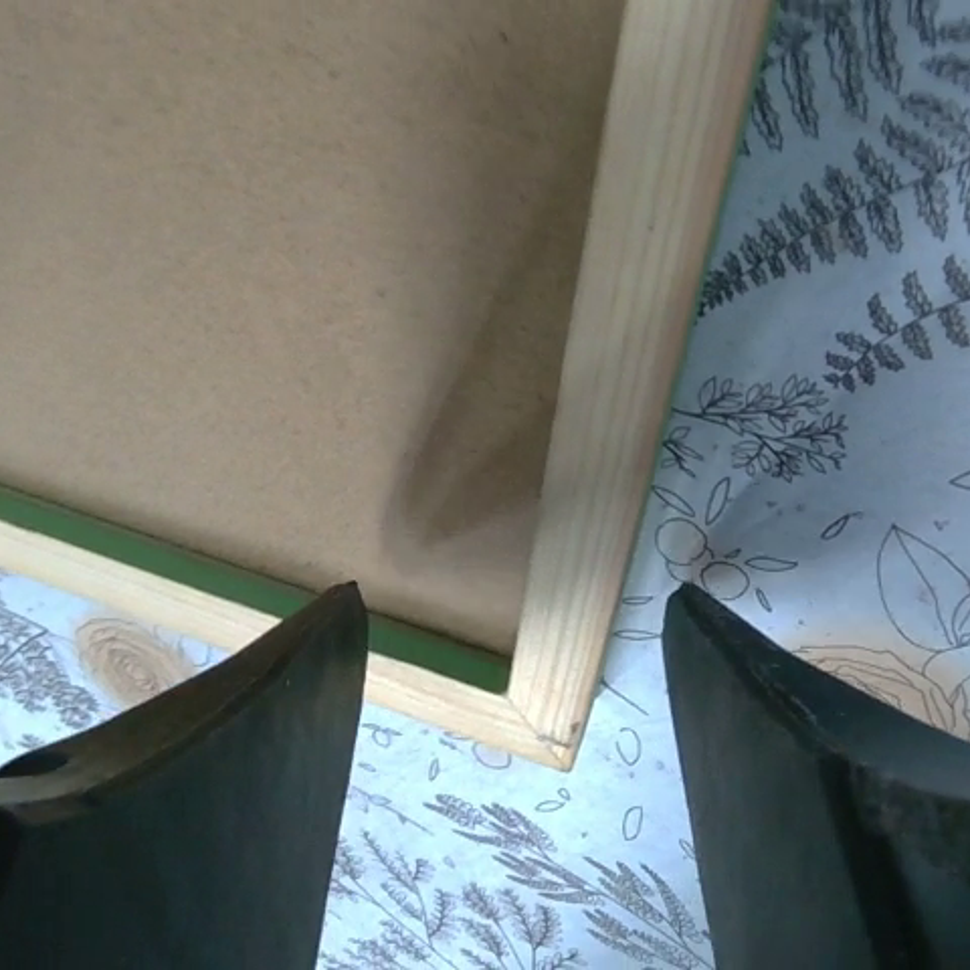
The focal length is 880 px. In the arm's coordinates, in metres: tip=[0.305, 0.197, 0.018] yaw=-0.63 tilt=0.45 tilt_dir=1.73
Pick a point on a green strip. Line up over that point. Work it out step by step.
Green strip: pixel (411, 645)
Where the gripper would land: (519, 590)
Offset right in the image ≈ -0.020 m
Offset up in the image ≈ -0.016 m
Image right, in the arm's axes = (cos(yaw), sin(yaw)) = (cos(-0.63), sin(-0.63)) = (0.808, -0.589)
Image up, in the arm's axes = (-sin(yaw), cos(yaw)) = (0.589, 0.808)
Move = offset right × image right + offset up × image up = -0.020 × (0.808, -0.589) + (-0.016) × (0.589, 0.808) = (-0.026, -0.001) m
Goal = tip + move = (0.305, 0.197) + (-0.026, -0.001) = (0.279, 0.196) m
Length of the move = √((-0.026)² + (-0.001)²) = 0.026 m
Already lined up (within 0.02 m)? 0.026 ≥ 0.02, so no
